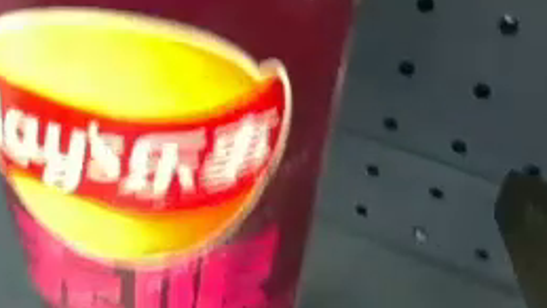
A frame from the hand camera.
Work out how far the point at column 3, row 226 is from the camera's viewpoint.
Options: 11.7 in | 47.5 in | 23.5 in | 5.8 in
11.7 in

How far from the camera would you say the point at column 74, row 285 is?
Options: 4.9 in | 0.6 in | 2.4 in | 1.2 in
4.9 in

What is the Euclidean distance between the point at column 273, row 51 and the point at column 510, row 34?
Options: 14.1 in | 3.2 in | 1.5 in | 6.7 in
6.7 in

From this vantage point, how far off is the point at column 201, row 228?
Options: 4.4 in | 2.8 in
4.4 in

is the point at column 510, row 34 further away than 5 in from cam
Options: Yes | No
Yes

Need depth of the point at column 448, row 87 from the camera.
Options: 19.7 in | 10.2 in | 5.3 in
10.2 in

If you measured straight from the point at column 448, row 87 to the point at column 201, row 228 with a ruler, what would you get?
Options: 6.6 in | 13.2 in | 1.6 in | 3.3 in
6.6 in

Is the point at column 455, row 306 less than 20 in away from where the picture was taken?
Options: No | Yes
Yes

